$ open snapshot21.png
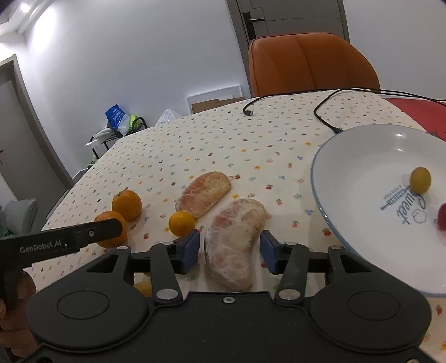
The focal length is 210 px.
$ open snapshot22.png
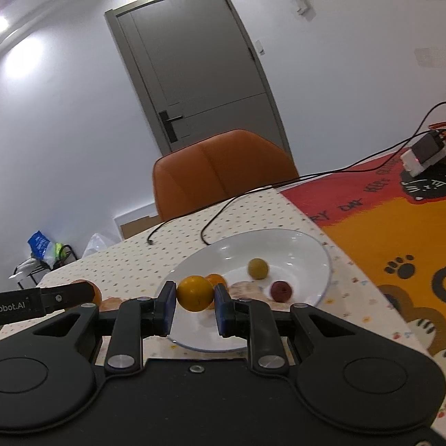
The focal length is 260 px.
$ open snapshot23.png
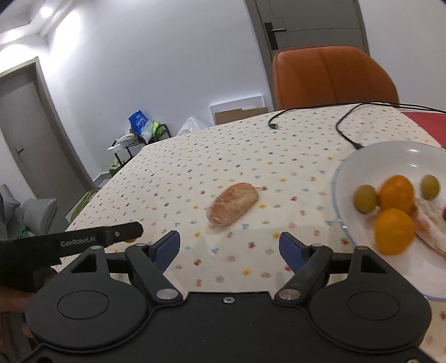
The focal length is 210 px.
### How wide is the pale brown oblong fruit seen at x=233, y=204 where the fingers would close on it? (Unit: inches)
about 1.4 inches

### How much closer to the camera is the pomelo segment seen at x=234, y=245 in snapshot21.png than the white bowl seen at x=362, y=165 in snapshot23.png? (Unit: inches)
2.5 inches

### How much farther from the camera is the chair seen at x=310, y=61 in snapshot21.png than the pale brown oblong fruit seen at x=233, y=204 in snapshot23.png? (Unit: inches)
12.4 inches

